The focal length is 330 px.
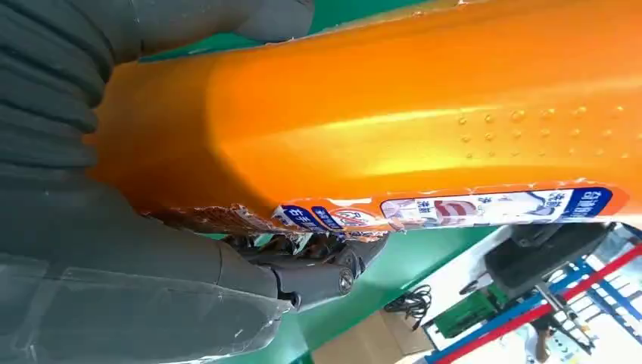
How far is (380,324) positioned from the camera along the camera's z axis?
28.76 inches

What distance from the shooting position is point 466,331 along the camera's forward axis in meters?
2.17

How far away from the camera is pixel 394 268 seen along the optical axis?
611 mm

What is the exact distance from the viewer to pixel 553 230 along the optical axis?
64.0cm
